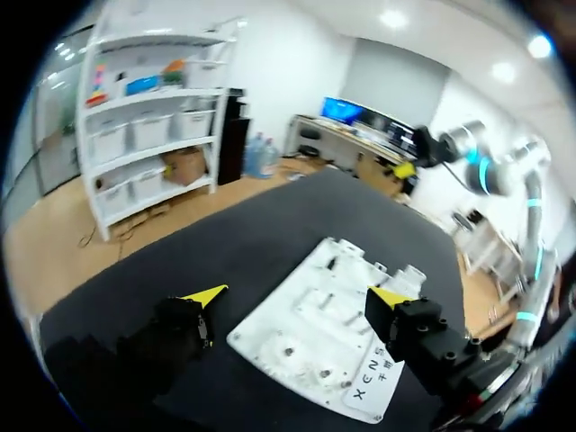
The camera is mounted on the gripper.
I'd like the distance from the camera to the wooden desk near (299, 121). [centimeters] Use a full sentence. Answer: Measured from the camera, the wooden desk near (299, 121) is 253.7 cm away.
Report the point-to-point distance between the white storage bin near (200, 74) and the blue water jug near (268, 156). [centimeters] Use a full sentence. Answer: distance from the white storage bin near (200, 74) to the blue water jug near (268, 156) is roughly 114.3 cm
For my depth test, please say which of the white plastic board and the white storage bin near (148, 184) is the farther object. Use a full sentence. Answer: Of the pair the white plastic board and the white storage bin near (148, 184), the one farther out is the white storage bin.
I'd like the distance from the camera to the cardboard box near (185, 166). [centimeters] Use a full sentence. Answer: From the lens, the cardboard box near (185, 166) is about 126.0 cm away.
